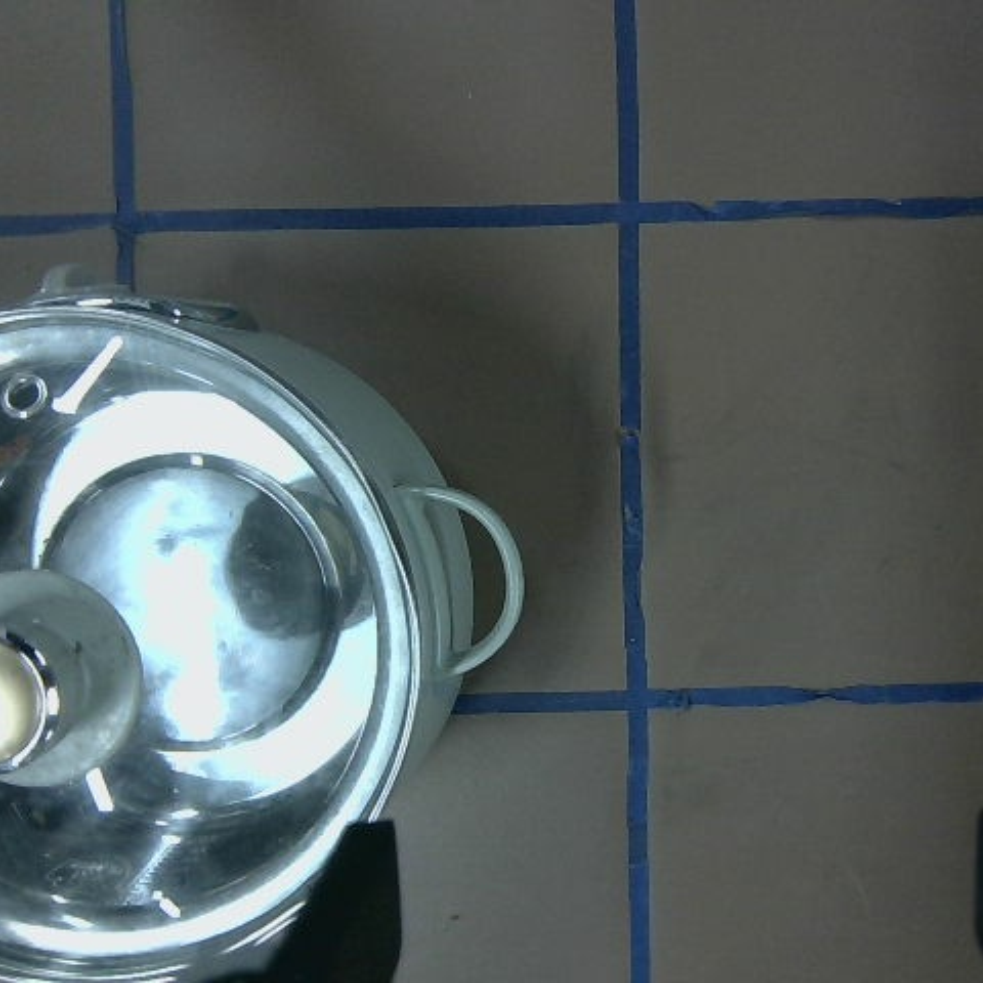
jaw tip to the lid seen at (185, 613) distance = 33.2 cm
